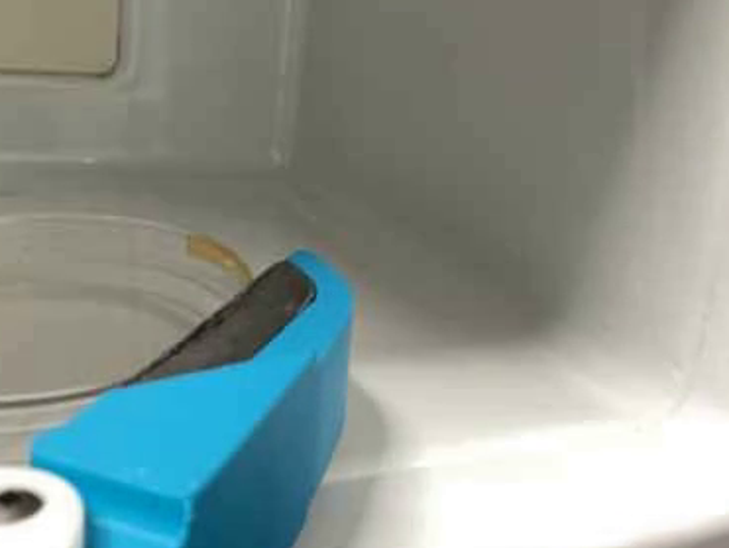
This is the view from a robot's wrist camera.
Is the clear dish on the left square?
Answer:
No, it's round.
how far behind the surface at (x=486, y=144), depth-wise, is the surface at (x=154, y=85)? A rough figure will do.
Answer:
0.10 metres.
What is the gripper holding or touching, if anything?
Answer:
The gripper appears to be touching the rim of a round clear dish.
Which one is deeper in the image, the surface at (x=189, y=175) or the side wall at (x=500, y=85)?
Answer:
The surface at (x=189, y=175).
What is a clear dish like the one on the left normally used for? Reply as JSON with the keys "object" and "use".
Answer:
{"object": "clear dish", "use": "holding food or other items"}
